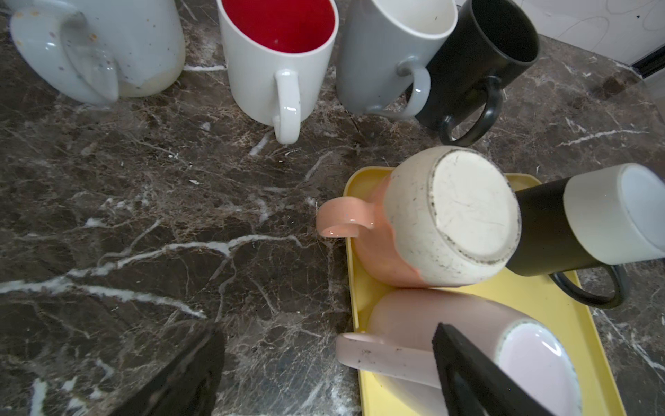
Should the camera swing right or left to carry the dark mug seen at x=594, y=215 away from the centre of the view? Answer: left
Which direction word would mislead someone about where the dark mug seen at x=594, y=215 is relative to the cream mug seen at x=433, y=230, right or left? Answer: left
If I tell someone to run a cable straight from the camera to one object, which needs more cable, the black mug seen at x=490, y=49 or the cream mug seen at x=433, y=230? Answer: the black mug
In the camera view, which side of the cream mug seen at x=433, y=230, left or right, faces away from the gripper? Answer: right
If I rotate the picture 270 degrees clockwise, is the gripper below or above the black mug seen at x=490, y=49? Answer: below
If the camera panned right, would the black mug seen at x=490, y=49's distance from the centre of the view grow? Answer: no
